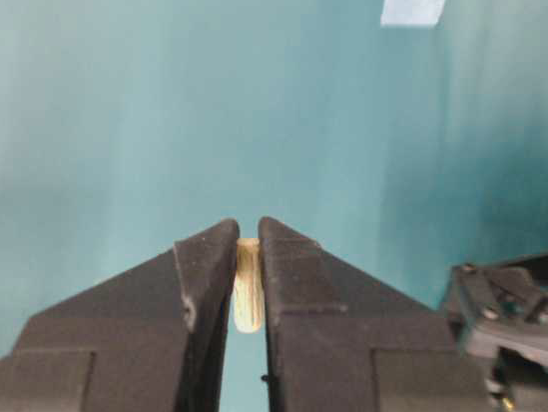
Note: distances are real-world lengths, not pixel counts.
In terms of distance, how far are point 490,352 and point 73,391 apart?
0.191 m

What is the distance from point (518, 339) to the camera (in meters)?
0.226

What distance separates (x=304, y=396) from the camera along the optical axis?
0.077 meters

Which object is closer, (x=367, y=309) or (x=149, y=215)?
(x=367, y=309)

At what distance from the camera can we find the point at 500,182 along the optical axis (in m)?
0.303

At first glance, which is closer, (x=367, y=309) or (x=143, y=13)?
(x=367, y=309)

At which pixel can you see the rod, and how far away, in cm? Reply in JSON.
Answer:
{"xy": [249, 286], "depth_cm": 14.1}

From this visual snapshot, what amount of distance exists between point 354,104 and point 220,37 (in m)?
0.068

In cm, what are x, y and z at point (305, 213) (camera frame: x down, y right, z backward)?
(0.3, 1.4, -29.4)

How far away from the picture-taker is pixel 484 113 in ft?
0.991

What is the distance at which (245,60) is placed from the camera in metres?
0.290

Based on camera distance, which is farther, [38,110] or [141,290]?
[38,110]

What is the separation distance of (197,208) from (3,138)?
8.9 centimetres

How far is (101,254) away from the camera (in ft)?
0.934

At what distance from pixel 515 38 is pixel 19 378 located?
11.21 inches

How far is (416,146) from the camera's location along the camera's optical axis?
299mm

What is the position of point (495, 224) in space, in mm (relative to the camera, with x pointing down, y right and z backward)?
(9, 103, -303)

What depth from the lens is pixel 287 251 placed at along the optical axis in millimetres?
123
